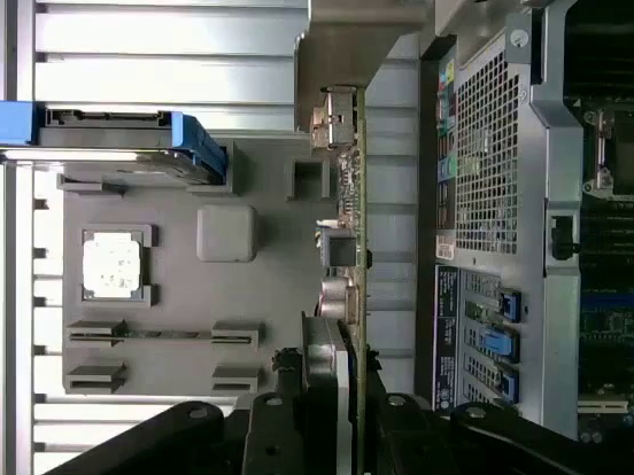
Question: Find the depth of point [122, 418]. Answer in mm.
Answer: 366

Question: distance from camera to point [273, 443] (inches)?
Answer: 3

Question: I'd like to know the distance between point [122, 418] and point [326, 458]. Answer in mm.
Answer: 312

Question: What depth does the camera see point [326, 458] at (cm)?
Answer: 12

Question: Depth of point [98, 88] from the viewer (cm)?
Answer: 36

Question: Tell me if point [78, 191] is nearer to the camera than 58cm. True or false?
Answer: true

